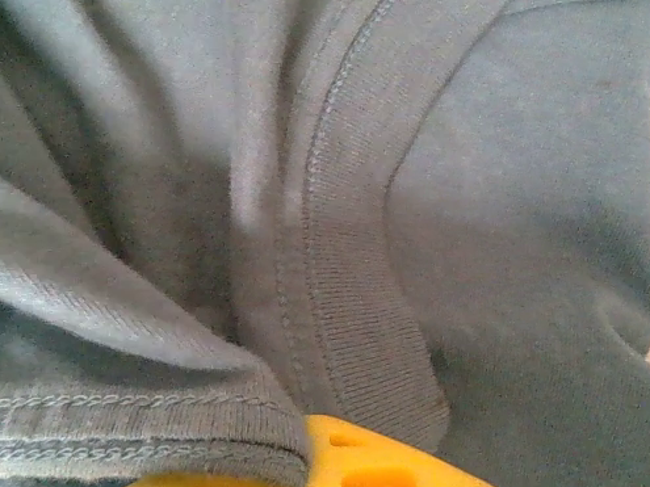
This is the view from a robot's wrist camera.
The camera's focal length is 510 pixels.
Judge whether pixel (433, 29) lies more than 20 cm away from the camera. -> no
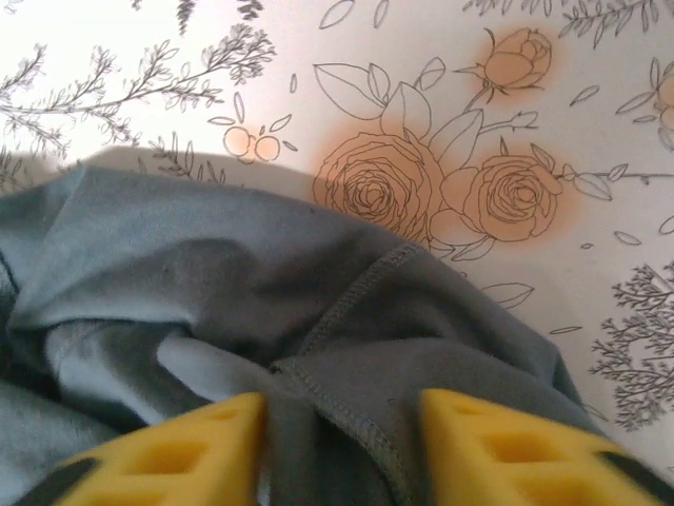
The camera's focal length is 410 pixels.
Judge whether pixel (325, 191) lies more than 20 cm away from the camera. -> no
